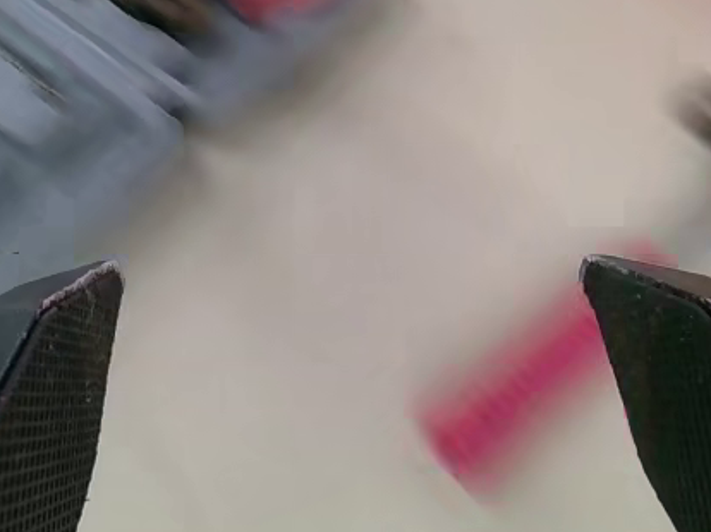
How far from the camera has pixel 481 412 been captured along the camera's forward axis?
0.208 metres

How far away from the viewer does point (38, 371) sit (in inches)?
2.65

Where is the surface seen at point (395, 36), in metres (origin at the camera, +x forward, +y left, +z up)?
(0.274, -0.016, 0.094)

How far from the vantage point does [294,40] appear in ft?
0.822

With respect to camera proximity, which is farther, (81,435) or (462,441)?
(462,441)

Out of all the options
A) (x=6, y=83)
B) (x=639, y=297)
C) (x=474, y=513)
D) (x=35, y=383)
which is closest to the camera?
(x=35, y=383)

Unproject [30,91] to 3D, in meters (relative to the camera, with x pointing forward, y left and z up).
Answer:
(0.230, 0.118, 0.063)

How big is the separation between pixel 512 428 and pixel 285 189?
0.352 feet

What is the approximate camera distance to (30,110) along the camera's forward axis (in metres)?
0.227

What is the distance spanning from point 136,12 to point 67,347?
0.210 m

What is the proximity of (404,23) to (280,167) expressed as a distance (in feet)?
0.292

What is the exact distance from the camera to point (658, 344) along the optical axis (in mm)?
86

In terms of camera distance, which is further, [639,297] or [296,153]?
[296,153]

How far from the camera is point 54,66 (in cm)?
23.8

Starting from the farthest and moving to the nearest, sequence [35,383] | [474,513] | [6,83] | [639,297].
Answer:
[6,83], [474,513], [639,297], [35,383]

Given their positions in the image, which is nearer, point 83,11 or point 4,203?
point 4,203

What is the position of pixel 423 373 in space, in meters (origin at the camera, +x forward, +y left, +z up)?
(0.214, -0.020, -0.033)

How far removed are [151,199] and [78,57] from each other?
0.200 ft

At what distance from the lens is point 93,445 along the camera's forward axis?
0.277 ft

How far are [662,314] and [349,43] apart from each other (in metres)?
0.212

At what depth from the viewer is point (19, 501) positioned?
0.206 ft

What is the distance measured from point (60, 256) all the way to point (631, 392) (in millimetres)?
171

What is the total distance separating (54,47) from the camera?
23.5 cm
